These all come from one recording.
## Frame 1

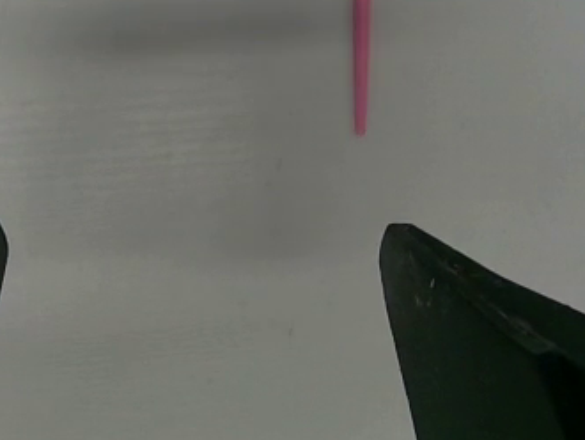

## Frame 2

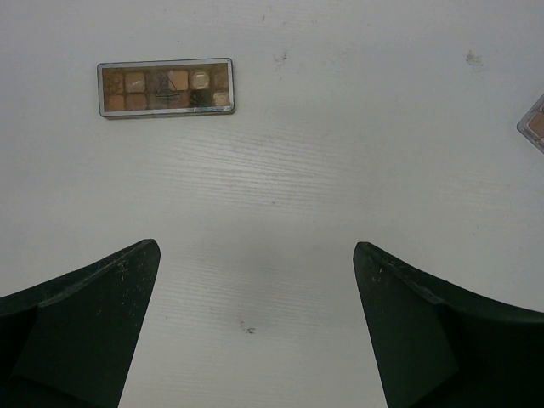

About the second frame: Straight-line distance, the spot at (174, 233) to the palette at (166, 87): 13.9 centimeters.
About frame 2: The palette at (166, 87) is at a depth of 31.3 centimeters.
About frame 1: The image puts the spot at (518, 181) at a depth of 28.2 centimeters.
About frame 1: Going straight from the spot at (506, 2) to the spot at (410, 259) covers 15.2 centimeters.
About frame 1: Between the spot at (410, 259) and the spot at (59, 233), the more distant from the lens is the spot at (59, 233).
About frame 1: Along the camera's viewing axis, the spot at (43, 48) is 21.6 centimeters out.
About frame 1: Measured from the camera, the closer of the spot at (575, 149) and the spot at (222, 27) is the spot at (222, 27).
